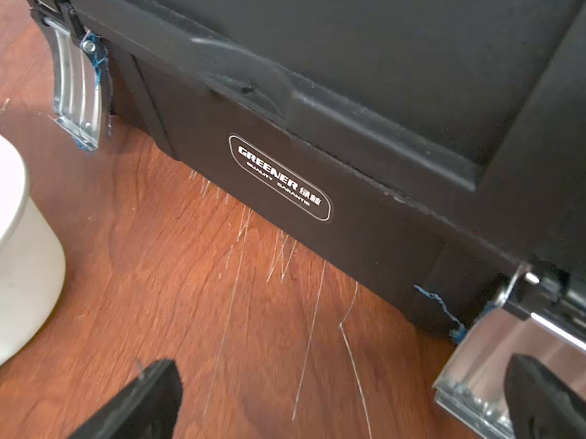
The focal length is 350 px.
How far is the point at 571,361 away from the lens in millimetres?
89

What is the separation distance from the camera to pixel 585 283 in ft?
0.26

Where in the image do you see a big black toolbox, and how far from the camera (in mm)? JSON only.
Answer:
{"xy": [402, 39], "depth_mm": 76}

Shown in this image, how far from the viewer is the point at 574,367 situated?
90 mm

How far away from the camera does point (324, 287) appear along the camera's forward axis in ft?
0.60

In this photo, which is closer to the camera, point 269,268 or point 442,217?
point 442,217

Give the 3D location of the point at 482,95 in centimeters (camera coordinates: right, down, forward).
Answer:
(4.3, -2.6, 7.1)

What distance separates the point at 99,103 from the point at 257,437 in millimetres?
172

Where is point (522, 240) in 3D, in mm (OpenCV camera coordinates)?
(59, 5, 82)

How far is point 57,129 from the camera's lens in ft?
0.84

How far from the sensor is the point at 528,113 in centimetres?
6.3

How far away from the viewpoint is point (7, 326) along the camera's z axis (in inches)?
6.32

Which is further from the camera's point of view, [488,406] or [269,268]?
[269,268]

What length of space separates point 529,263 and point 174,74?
0.477ft

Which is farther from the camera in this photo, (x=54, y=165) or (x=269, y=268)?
(x=54, y=165)

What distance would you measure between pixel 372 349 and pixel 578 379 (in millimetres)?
87

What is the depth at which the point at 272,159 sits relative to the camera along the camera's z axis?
0.492ft
